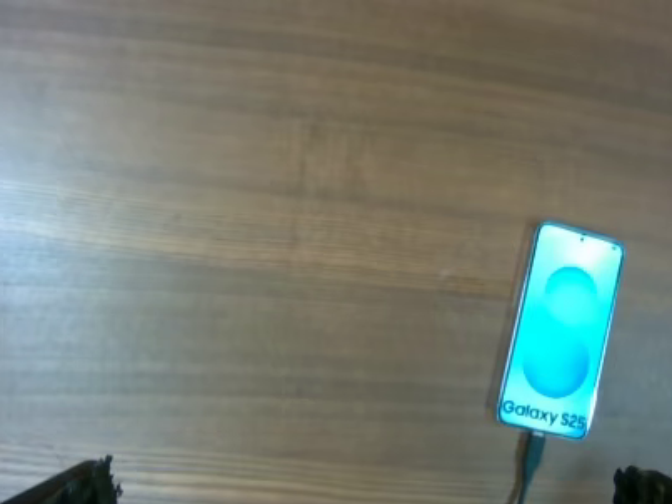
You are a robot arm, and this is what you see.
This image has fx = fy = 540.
- Along the gripper's forward direction, how far do the fingertips have left to the phone at x=561, y=331, in metres?
- 0.266m
- Where does the phone at x=561, y=331 sit, left or right, with respect to the gripper?
- Right
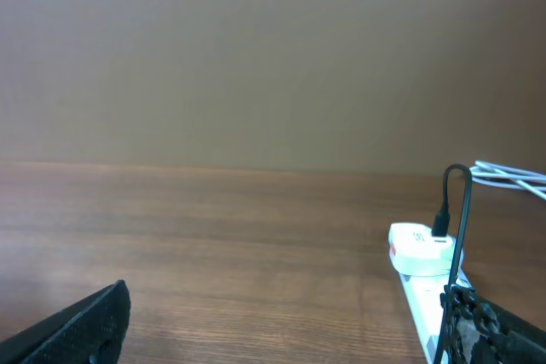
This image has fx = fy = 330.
- Along the gripper's forward direction, how far do the fingertips have left to the socket at x=424, y=252, in metres?
- 0.205m
- Where does the socket at x=424, y=252 sit, left or right, with respect to the gripper?
- Right
